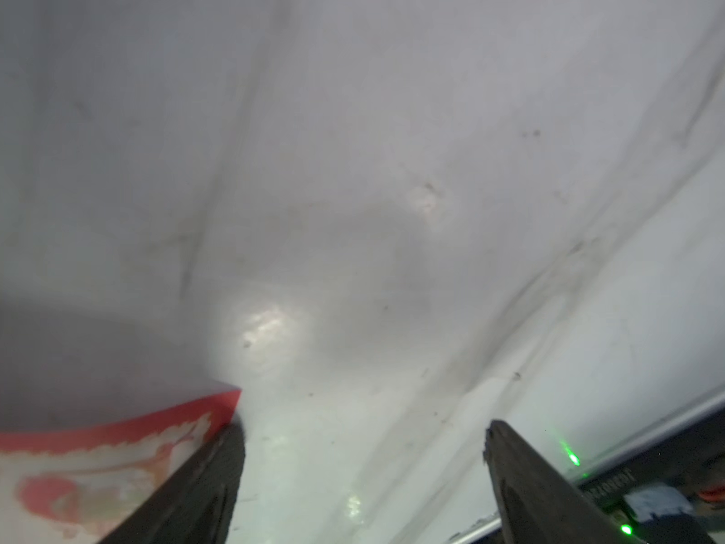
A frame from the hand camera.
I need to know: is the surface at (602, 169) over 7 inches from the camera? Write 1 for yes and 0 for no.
0

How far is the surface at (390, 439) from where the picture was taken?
4.6 inches

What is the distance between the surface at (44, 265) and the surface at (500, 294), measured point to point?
4.6 inches

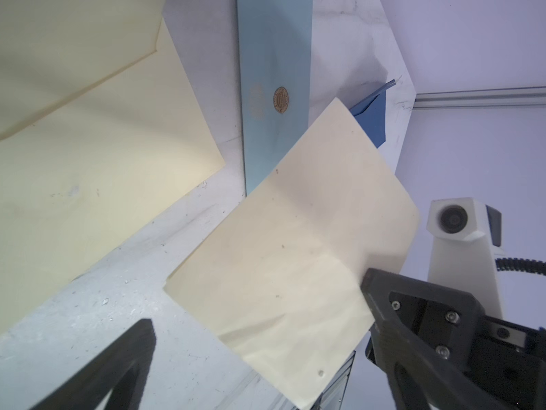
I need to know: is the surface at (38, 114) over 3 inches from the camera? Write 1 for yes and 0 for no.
1

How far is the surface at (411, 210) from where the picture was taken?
6.6 inches

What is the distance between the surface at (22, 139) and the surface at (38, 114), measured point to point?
0.6 inches

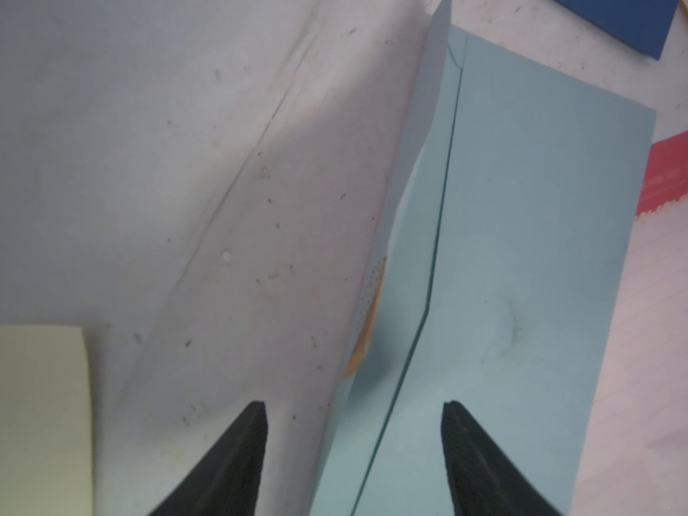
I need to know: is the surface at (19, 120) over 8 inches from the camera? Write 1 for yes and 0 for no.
0

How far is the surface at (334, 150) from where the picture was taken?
4.6 inches

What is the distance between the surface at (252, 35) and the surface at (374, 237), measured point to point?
3.4 inches

